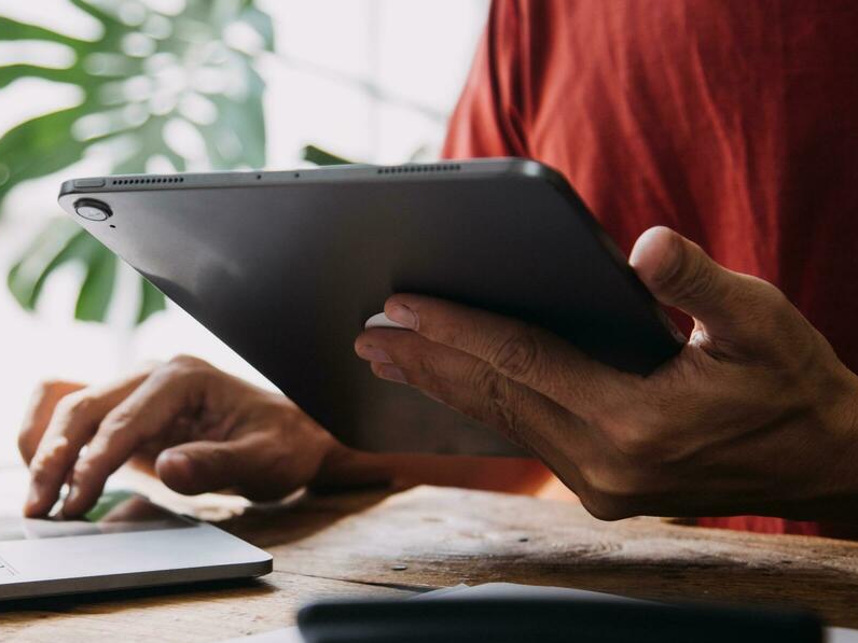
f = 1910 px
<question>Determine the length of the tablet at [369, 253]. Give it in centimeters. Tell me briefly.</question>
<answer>Approximately 22.5 centimeters.</answer>
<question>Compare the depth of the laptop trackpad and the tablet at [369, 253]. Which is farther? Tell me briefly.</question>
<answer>The laptop trackpad is farther.</answer>
